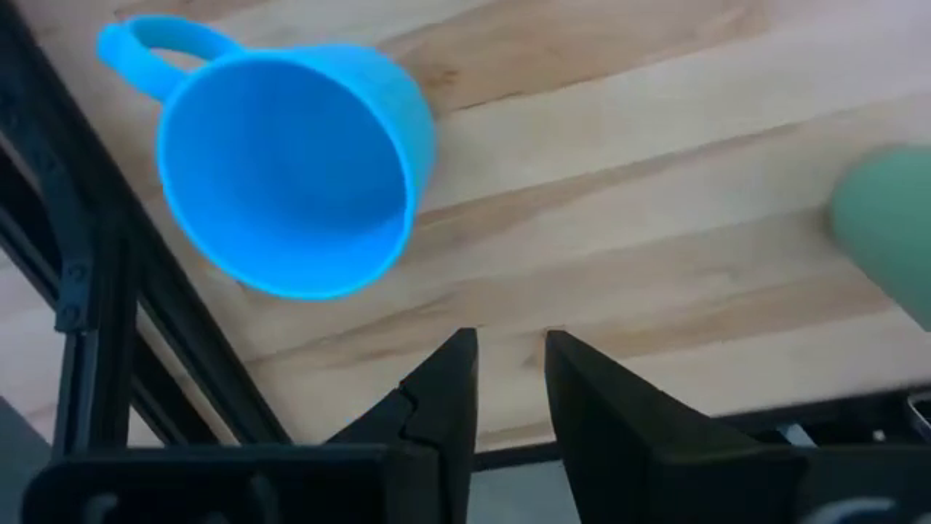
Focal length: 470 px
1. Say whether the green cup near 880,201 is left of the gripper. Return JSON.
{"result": false}
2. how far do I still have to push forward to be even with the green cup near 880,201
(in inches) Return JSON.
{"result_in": 4.3}
